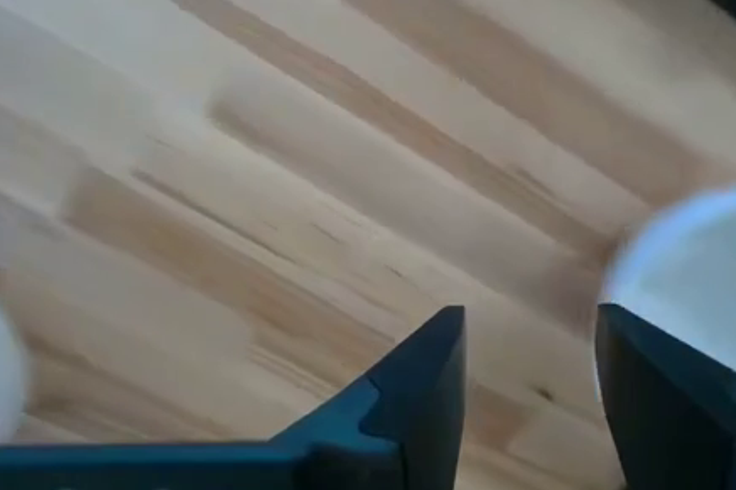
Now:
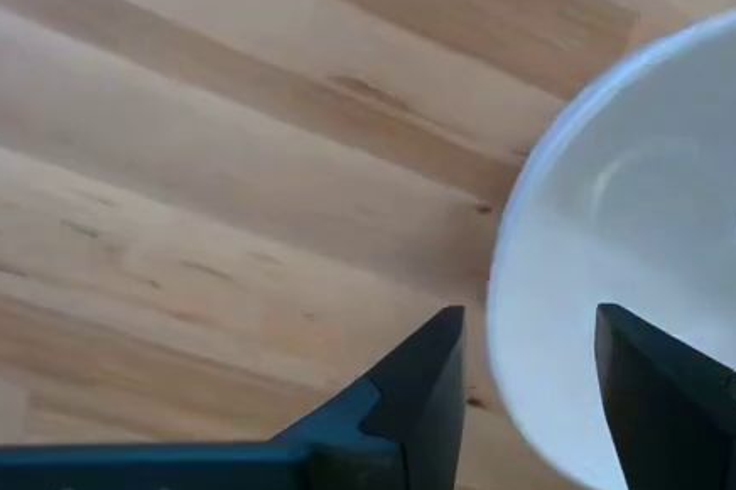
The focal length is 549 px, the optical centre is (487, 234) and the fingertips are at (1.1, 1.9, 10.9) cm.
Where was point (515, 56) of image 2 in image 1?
[624, 174]
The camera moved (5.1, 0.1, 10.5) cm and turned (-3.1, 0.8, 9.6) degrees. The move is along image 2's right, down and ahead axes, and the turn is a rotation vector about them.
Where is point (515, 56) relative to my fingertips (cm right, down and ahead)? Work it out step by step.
Same point in image 1: (624, 174)
Lens distortion: small
Without the rotation = (624, 174) rotated by (3.1, -0.8, -9.6) degrees = (603, 123)
Shift in x = 603 − 515 = 88 px
Pixels from centre = 603 − 487 = 116 px
Depth = (focal length × move right − pixels from centre × move ahead) / shift = (549 × 5.1 − 116 × 10.5) / 88 = (2799.9 − 1218) / 88 = 1581.9 / 88 = 18.0 cm
Right of the camera = (x − centre x) × depth / focal length = (515 − 487) × 18.0 / 549 = 0.9 cm
Down from the camera = (y − centre y) × depth / focal length = (56 − 234) × 18.0 / 549 = -5.8 cm
From the fingertips = (right, down, depth) − fingertips = (0.9, -5.8, 18.0) − (1.1, 1.9, 10.9) = (-0.2, -7.7, 7.1) cm
Between the fingers? no
